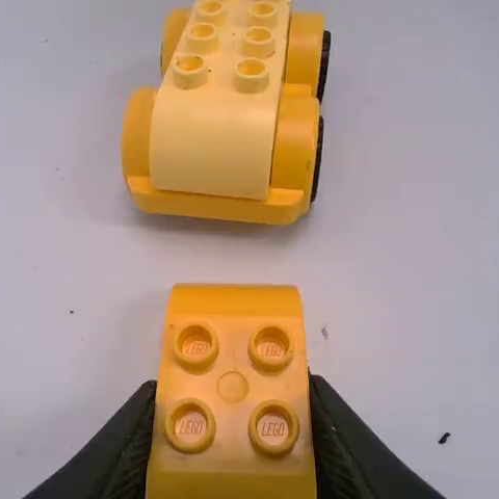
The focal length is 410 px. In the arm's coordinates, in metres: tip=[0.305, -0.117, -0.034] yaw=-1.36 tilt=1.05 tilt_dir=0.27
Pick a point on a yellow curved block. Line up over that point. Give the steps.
Yellow curved block: pixel (233, 437)
Going straight down, the gripper lands at: (233, 400)
Offset right in the picture ≈ 0.001 m
Offset up in the picture ≈ -0.009 m
Picture right, in the arm's axes = (cos(yaw), sin(yaw)) = (cos(-1.36), sin(-1.36)) = (0.209, -0.978)
Picture up, in the arm's axes = (-sin(yaw), cos(yaw)) = (0.978, 0.209)
Move = offset right · picture right + offset up · picture up = 0.001 · (0.209, -0.978) + (-0.009) · (0.978, 0.209) = (-0.009, -0.003) m
New position = tip + move = (0.305, -0.117) + (-0.009, -0.003) = (0.296, -0.120) m
Distance to move = √((-0.009)² + (-0.003)²) = 0.009 m
Already lined up (within 0.02 m)? 0.009 < 0.02, so yes
